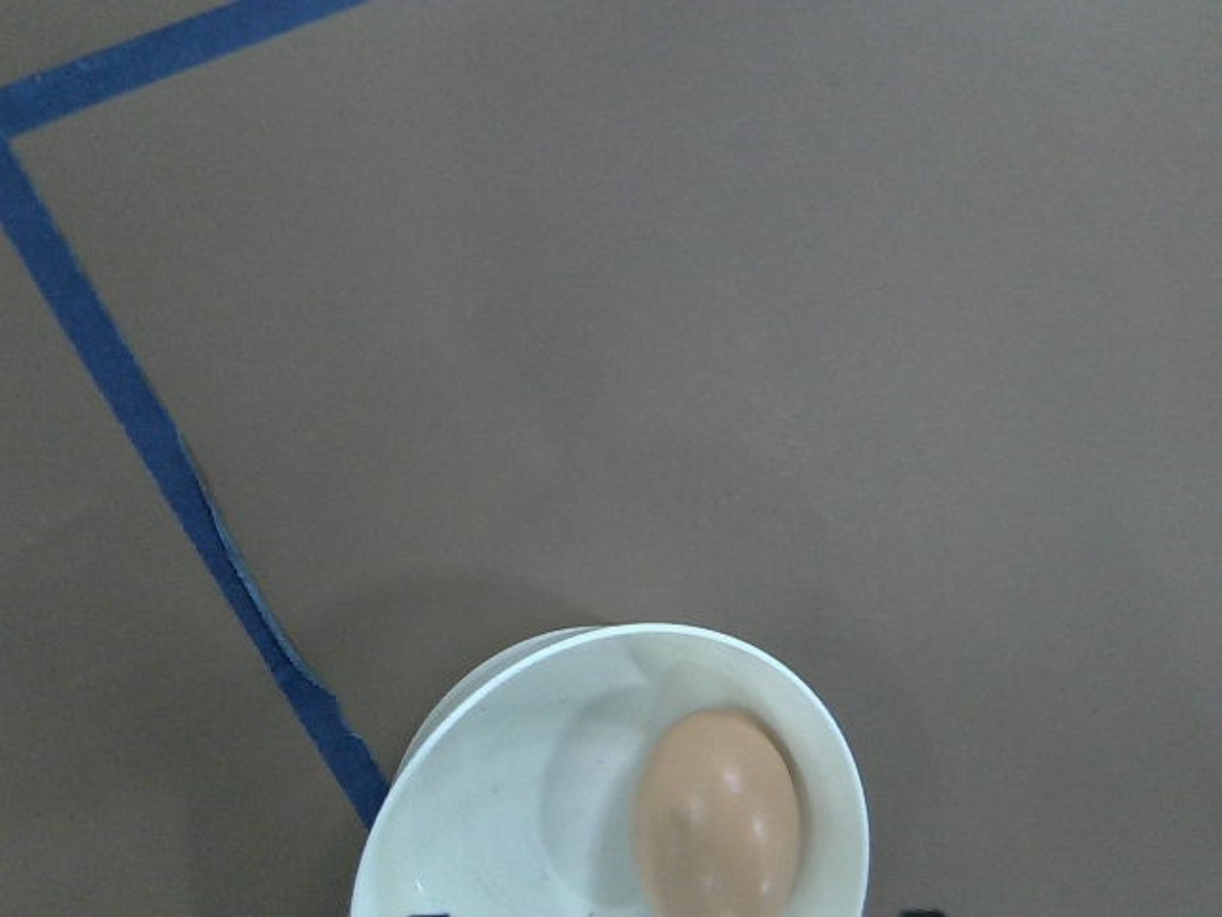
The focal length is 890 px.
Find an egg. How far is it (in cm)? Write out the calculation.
Pixel: (701, 768)
Edges: (634, 812), (799, 812)
Apparent size = 799 - 634 = 165 px
True size ≈ 4.4 cm
Distance from the camera = focal length × true size / apparent size = 890 × 4.4 / 165 = 23.7 cm
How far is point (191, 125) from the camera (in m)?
0.201
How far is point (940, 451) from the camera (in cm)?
27.1
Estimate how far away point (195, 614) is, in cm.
20.8
